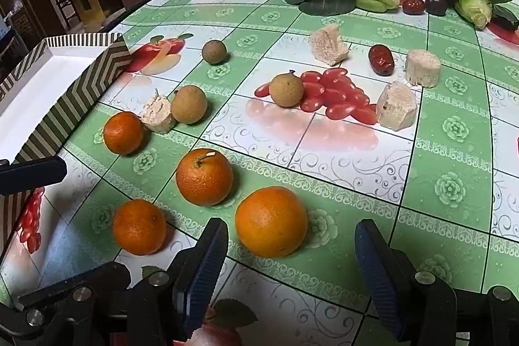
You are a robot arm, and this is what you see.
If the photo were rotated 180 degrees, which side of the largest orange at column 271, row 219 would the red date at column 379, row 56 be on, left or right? left
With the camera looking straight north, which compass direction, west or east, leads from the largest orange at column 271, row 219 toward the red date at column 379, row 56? east
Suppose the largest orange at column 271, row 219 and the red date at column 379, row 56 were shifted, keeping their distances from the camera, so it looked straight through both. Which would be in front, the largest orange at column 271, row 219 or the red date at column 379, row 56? the largest orange
